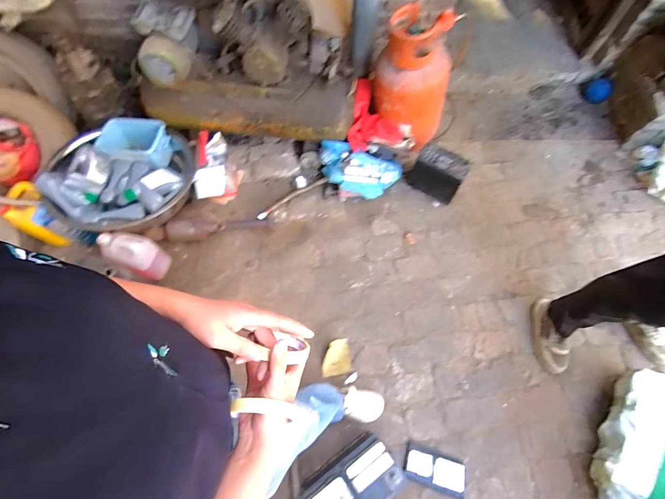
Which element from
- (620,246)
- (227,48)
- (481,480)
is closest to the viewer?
(481,480)

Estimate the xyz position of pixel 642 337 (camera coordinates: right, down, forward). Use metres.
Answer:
(1.189, 0.336, 1.305)

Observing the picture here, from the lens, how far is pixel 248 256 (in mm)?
1526

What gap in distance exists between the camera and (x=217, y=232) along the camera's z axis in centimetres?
154.5

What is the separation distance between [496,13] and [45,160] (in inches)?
96.88

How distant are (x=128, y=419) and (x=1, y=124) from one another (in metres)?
1.786

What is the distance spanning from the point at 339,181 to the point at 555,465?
1360 millimetres

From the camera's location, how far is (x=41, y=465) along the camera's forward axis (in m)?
0.168

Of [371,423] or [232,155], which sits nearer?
[371,423]

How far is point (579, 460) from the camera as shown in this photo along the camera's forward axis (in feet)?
3.866

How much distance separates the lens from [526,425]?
4.016 ft

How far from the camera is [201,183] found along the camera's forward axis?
153.8 cm

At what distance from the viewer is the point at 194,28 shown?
55.18 inches

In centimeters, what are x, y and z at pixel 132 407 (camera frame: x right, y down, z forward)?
(-13.6, 10.7, 23.1)

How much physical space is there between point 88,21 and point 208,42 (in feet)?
2.289

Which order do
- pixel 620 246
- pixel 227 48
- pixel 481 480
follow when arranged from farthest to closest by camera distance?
1. pixel 620 246
2. pixel 227 48
3. pixel 481 480

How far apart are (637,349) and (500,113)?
1247 mm

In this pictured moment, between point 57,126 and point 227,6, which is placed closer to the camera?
point 227,6

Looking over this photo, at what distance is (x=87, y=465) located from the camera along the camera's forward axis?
185 millimetres

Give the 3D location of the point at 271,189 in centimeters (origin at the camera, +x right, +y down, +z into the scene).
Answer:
(-30.7, -30.4, 172.1)

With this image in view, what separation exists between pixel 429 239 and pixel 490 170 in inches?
20.07

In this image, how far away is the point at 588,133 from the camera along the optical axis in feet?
5.785
